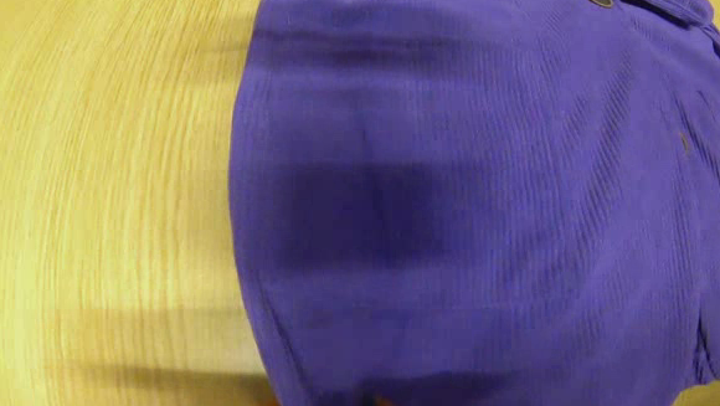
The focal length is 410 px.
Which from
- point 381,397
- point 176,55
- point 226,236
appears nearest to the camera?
point 381,397

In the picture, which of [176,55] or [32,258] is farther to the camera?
[176,55]

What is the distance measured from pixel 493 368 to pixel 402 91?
0.444 feet

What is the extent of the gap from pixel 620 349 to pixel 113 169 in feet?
0.798

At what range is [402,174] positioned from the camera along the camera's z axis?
0.510 feet

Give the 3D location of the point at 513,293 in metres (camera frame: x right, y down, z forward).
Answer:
(0.059, 0.038, 0.140)

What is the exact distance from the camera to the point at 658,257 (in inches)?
5.90

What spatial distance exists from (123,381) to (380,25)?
22.1 cm

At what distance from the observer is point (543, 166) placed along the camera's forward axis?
0.161m

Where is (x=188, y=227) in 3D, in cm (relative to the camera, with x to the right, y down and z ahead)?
(-6.9, 1.0, 15.0)

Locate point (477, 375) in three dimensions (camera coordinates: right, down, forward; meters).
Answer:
(0.044, 0.070, 0.129)

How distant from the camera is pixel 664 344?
133 mm

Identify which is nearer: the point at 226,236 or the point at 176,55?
the point at 226,236

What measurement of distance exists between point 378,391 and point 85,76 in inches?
9.16

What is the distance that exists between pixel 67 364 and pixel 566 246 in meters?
0.221

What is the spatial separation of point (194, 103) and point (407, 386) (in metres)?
0.167

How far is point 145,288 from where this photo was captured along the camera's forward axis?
0.140m

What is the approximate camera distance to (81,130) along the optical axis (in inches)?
6.41

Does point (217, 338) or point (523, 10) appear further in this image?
point (523, 10)

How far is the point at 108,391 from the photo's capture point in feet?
0.400

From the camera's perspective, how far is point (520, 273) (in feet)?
0.469

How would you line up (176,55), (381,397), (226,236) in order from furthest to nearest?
1. (176,55)
2. (226,236)
3. (381,397)

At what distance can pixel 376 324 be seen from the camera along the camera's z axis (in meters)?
0.136
